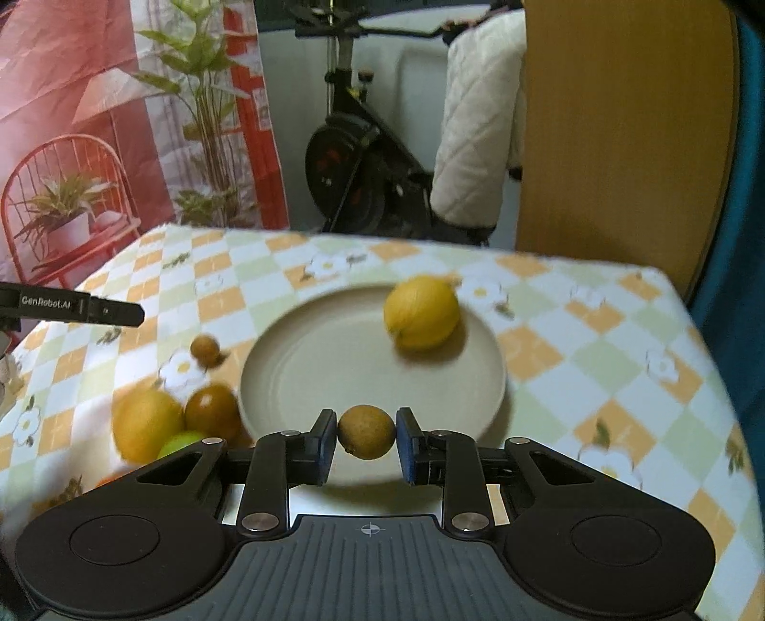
What should the robot do to move the exercise bike seen at 367,184 to where the yellow lemon seen at 420,311 is? Give the distances along the camera's left/right, up/down and forward/back. No need to be exact.
Right by 0.04m / down by 0.51m / back by 0.93m.
Is the gripper opening of 0.081m too narrow to fit around the yellow lemon? Write 1 for yes and 0 for no.
0
In camera-relative terms, what left/right, up/down and forward/back movement carries the beige plate seen at 330,354 to the position of the exercise bike seen at 367,184? No need to be exact.
Right by 0.03m / up by 0.55m / forward by 0.89m.
